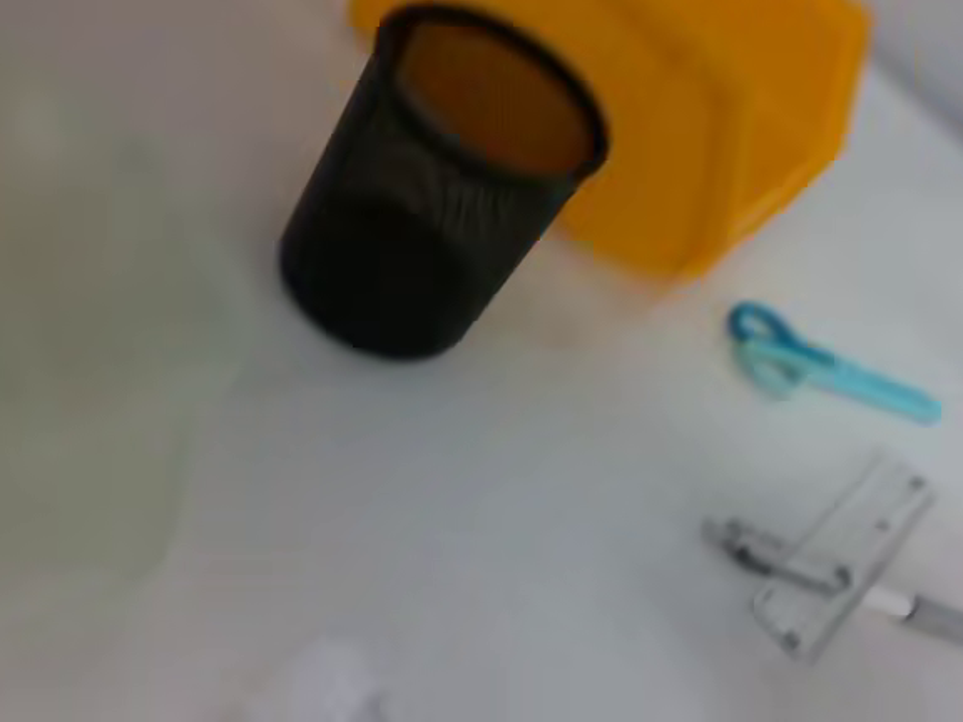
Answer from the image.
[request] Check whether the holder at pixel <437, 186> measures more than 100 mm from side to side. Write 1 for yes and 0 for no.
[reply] 0
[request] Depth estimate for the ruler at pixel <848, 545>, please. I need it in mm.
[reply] 414
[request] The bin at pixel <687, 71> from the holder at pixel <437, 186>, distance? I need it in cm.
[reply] 12.7
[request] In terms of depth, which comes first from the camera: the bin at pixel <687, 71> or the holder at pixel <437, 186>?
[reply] holder
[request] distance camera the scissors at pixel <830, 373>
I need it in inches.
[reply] 18.8
